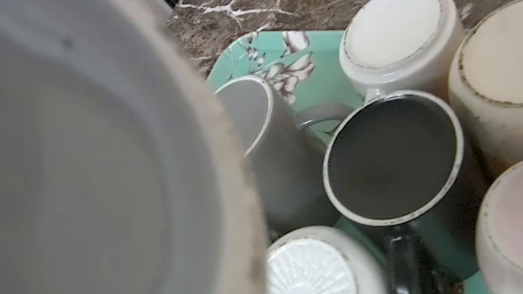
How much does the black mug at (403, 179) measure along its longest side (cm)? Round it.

12 centimeters

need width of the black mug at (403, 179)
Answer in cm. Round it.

7 centimeters

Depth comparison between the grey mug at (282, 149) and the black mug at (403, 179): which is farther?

the grey mug

